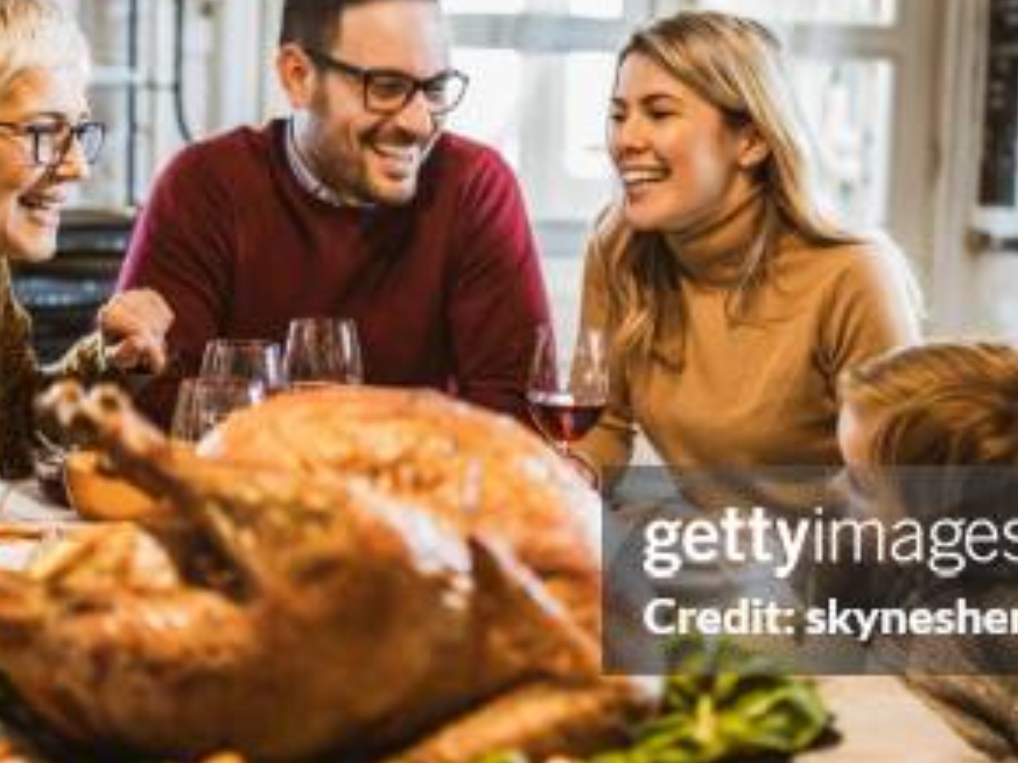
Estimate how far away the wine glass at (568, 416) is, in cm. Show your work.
Edge pixels: (595, 330), (580, 468)
Real span: about 15.0 cm
Span in the image = sqrt((595 - 580)^2 + (468 - 330)^2) = 139 px
Focal length: about 1850 px
Distance = focal length * real span / span in the image = 1850 * 15.0 / 139 = 199.6 cm
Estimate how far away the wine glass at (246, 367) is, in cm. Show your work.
Edge pixels: (201, 358), (283, 372)
Real span: about 8.6 cm
Span in the image = sqrt((283 - 201)^2 + (372 - 358)^2) = 83 px
Distance = focal length * real span / span in the image = 1850 * 8.6 / 83 = 191.7 cm
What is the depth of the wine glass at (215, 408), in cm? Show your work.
Edge pixels: (177, 438), (259, 382)
Real span: about 9.6 cm
Span in the image = sqrt((259 - 177)^2 + (438 - 382)^2) = 99 px
Distance = focal length * real span / span in the image = 1850 * 9.6 / 99 = 179.4 cm
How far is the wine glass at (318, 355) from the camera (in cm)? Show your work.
Edge pixels: (283, 352), (362, 352)
Real span: about 8.8 cm
Span in the image = 362 - 283 = 79 px
Distance = focal length * real span / span in the image = 1850 * 8.8 / 79 = 206.1 cm
